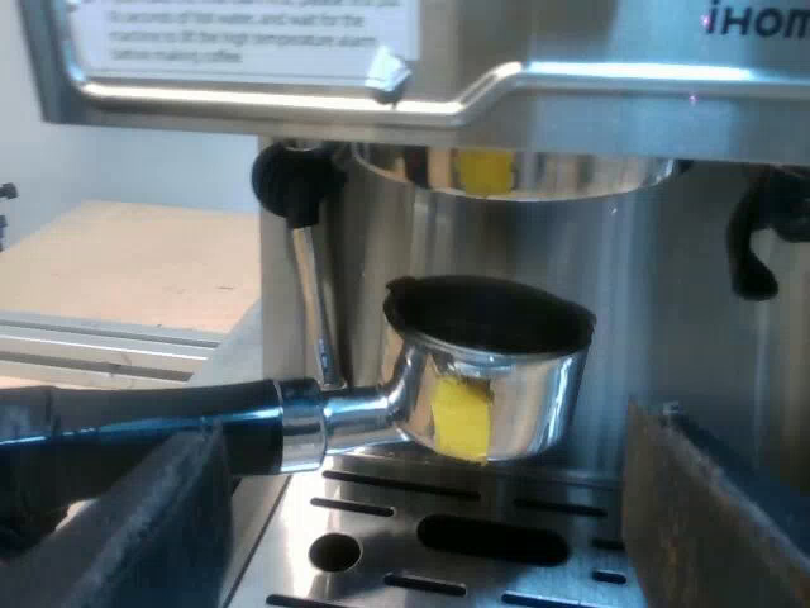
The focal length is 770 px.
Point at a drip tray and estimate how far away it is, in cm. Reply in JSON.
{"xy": [506, 557], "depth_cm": 28.5}
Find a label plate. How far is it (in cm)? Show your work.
Location: (241, 32)
Endpoints: (72, 42), (418, 42)
Span in pixels = 418 - 72 = 346 px
Physical span ≈ 7.1 cm
Distance = focal length * physical span / span in pixels = 770 * 7.1 / 346 = 15.8 cm
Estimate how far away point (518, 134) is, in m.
0.152
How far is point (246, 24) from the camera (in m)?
0.149
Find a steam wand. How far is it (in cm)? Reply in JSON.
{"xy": [310, 290], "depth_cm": 29.7}
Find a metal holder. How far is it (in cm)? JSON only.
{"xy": [487, 380], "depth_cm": 21.1}
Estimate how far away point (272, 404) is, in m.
0.216
